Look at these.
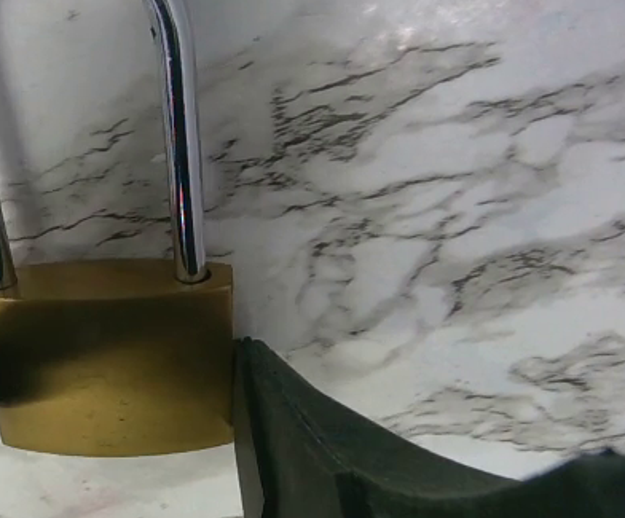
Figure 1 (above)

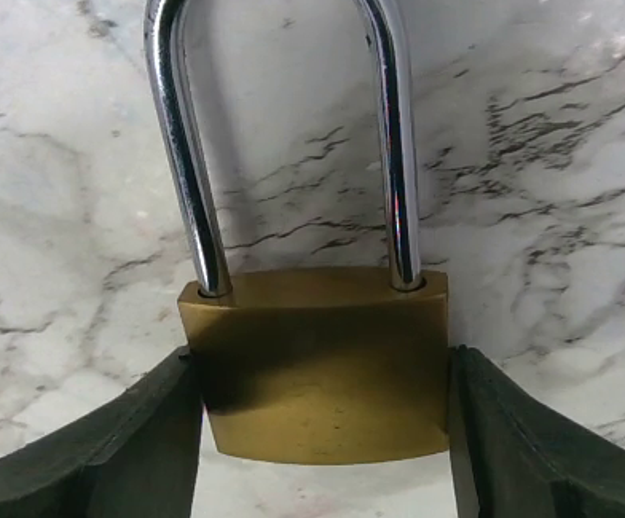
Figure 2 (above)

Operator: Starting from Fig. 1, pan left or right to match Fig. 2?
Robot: left
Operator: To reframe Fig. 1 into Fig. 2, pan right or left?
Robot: left
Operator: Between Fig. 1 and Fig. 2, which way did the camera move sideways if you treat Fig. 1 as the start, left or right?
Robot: left
